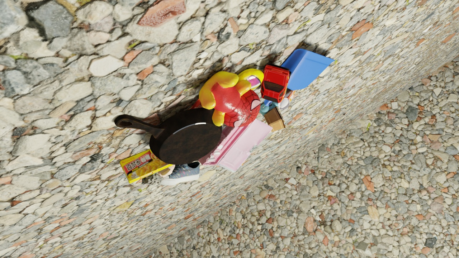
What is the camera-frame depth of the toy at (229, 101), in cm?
91.8
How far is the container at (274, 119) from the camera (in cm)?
128.0
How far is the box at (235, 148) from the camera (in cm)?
113.4
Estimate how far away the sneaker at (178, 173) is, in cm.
133.5
